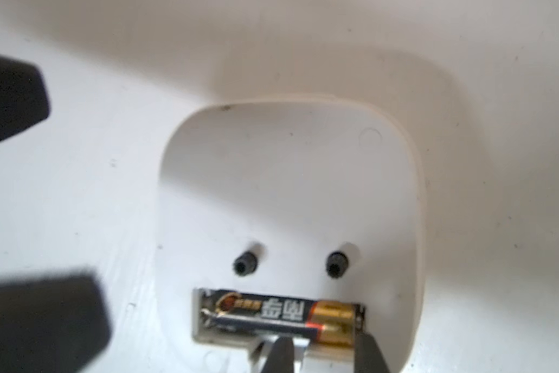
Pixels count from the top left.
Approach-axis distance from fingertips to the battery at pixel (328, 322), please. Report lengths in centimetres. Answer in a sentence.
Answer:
Measured along the approach axis, the fingertips are short of the battery at pixel (328, 322) by 2.7 centimeters.
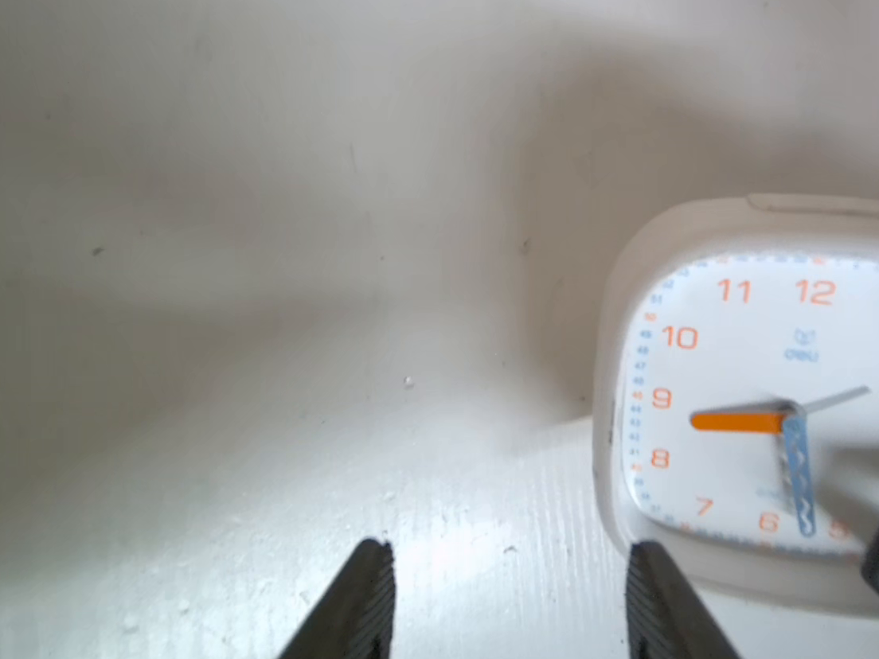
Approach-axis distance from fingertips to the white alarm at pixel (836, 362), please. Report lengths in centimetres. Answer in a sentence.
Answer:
Measured along the approach axis, the fingertips are short of the white alarm at pixel (836, 362) by 4.8 centimeters.
